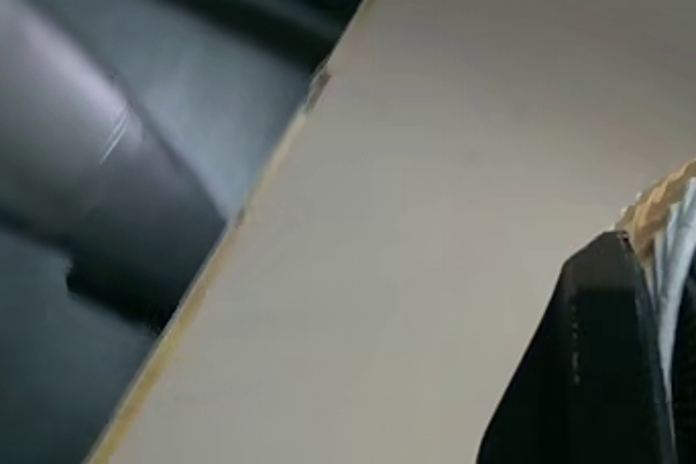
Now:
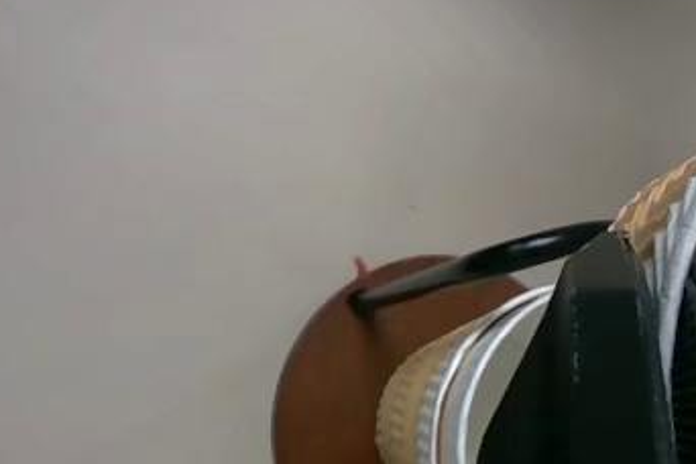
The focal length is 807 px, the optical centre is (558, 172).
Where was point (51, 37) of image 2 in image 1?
[283, 374]
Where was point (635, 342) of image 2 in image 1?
on the gripper
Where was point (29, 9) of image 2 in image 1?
[260, 327]
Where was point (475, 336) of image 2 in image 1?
out of view
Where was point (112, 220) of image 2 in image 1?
out of view
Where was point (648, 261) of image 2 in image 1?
on the gripper
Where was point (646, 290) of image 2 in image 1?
on the gripper
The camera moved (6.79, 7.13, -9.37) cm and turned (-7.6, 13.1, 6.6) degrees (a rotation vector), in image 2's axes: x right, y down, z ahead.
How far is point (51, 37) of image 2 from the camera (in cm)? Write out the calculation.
In image 1: (283, 374)
Lens distortion: small
Without the rotation = (283, 374) rotated by (7.6, -13.1, -6.6) degrees = (90, 322)
Shift in y = 322 − 37 = 285 px
Pixels from centre = 322 − 172 = 150 px
Depth = (focal length × move down − pixels from centre × move ahead) / shift = (807 × 7.13 − 150 × (-9.37)) / 285 = (5753.91 − (-1405.5)) / 285 = 7159.41 / 285 = 25.1 cm
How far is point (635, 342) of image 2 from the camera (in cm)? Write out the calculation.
In image 1: it moves with the camera, so can't triangulate
Estimated depth ≈ 6.8 cm
